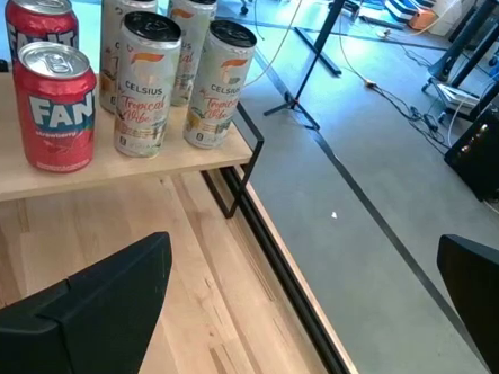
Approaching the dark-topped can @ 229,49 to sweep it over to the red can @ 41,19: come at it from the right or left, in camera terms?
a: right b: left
a
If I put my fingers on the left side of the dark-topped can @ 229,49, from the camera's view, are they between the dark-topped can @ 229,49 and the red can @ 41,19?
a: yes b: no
a
